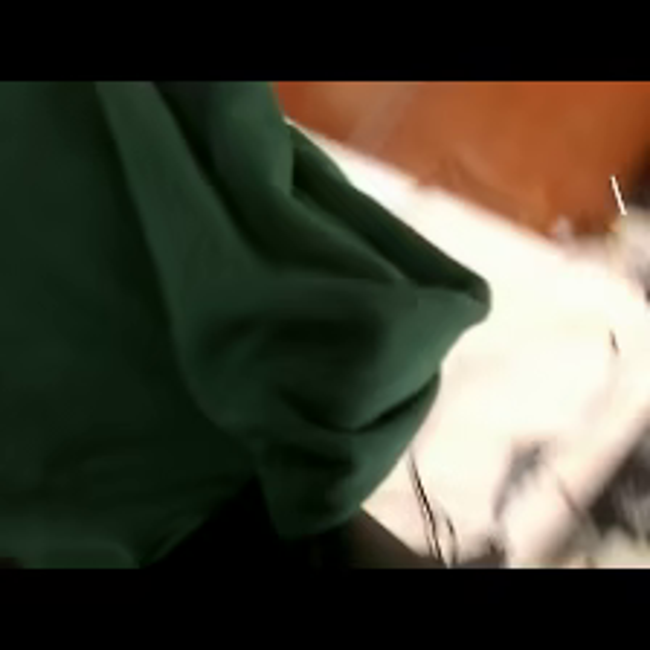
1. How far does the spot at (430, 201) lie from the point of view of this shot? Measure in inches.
approximately 20.2in
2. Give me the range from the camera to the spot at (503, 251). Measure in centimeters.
approximately 57.6cm
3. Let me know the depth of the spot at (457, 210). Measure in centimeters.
approximately 53.2cm
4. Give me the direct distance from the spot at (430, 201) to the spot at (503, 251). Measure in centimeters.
approximately 10.3cm
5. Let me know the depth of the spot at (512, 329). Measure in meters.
approximately 0.619m
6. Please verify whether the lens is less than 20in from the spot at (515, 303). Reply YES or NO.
NO
